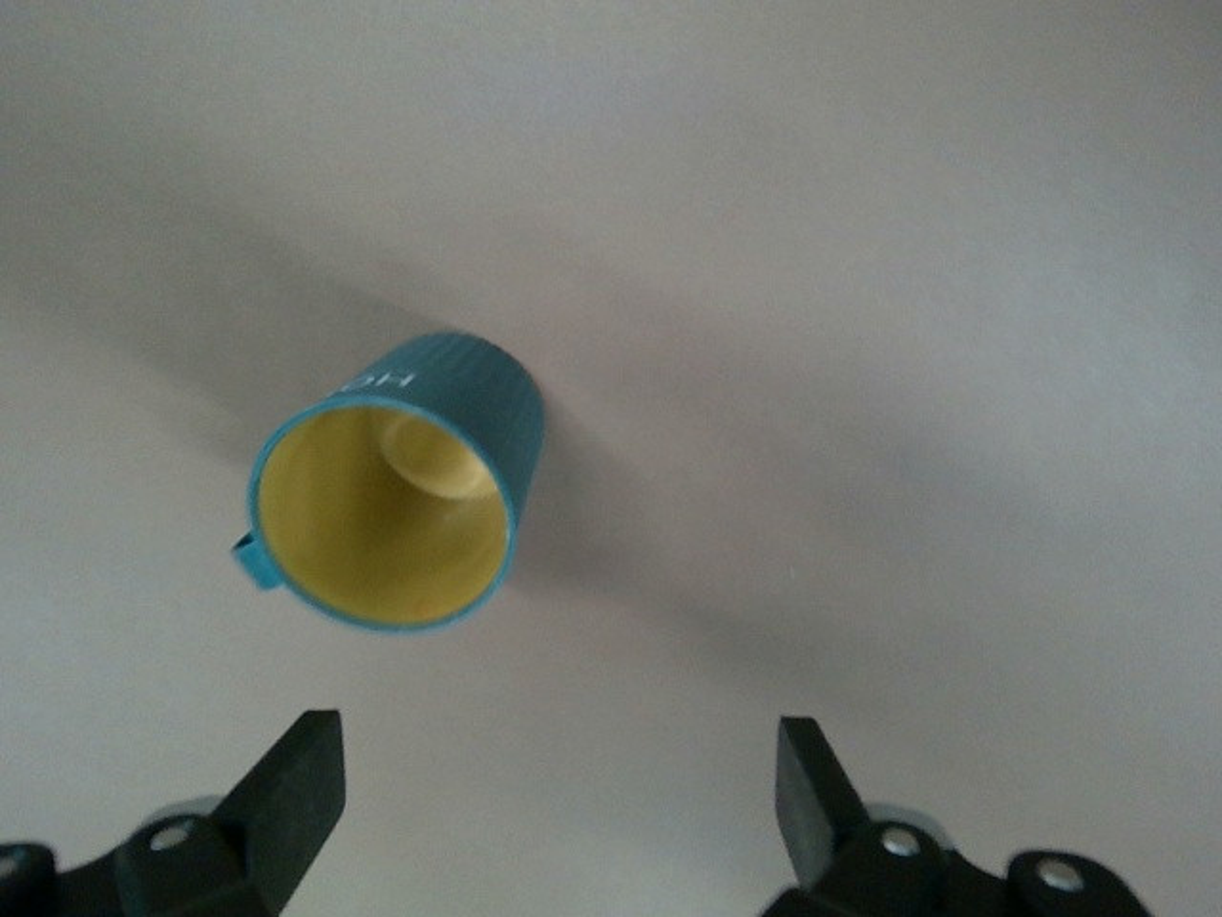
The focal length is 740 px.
### Judging by the image, how wide do you think the cup is (mm)?
78

